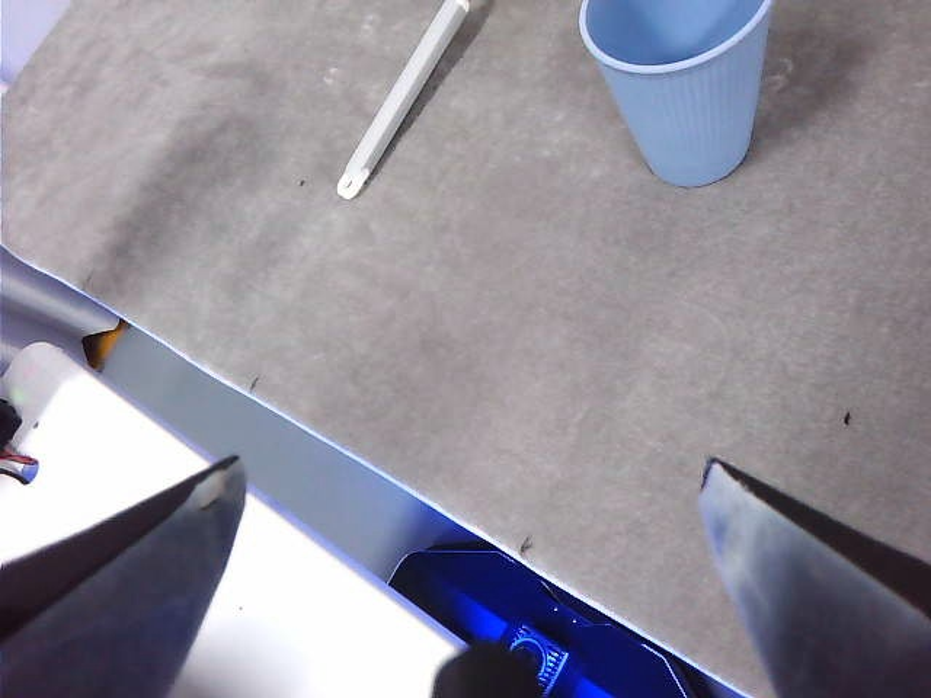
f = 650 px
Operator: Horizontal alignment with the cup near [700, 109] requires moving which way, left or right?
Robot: right
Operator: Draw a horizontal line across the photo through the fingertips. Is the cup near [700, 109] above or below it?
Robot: above
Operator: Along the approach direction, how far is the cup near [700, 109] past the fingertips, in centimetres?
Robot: 20.2 centimetres
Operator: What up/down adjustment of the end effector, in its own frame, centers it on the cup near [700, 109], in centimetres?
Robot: up 6.5 centimetres
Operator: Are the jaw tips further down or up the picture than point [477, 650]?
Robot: up
